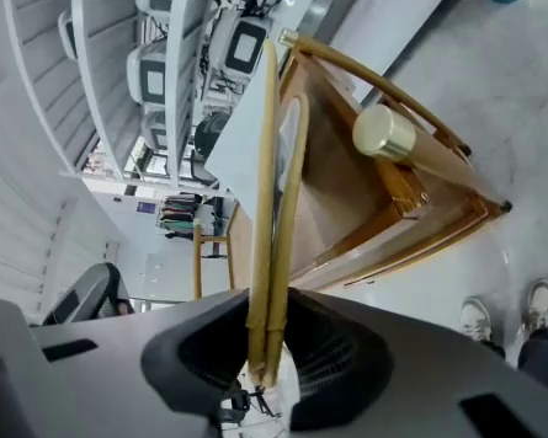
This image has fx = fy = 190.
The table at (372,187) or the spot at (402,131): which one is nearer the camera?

Should be the spot at (402,131).

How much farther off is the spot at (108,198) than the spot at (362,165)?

The spot at (108,198) is farther by 3.659 meters.

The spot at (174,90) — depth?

Close to 0.627 meters.

